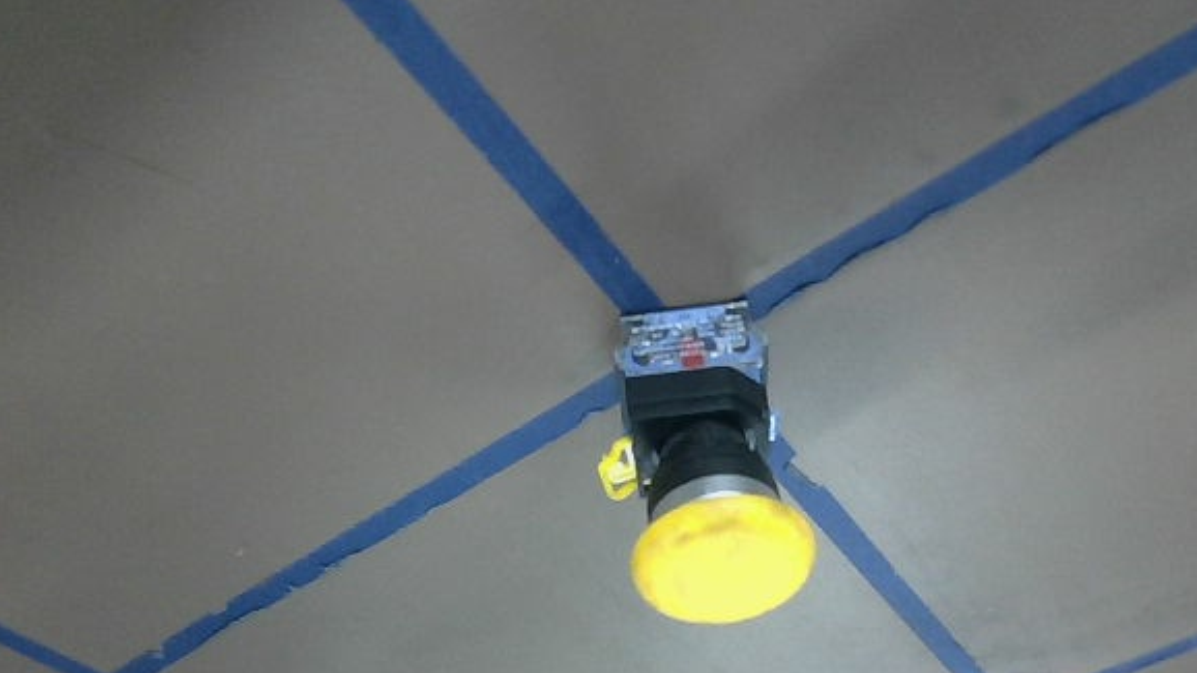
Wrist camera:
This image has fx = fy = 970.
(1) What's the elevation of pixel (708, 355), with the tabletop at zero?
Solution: roughly 19 mm
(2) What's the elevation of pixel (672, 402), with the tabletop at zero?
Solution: roughly 33 mm
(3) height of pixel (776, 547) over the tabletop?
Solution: roughly 72 mm
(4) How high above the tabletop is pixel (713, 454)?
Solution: roughly 52 mm
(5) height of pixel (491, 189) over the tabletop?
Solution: roughly 0 mm
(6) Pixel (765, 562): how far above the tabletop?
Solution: roughly 73 mm
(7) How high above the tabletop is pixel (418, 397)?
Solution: roughly 0 mm
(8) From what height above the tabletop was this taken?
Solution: roughly 196 mm
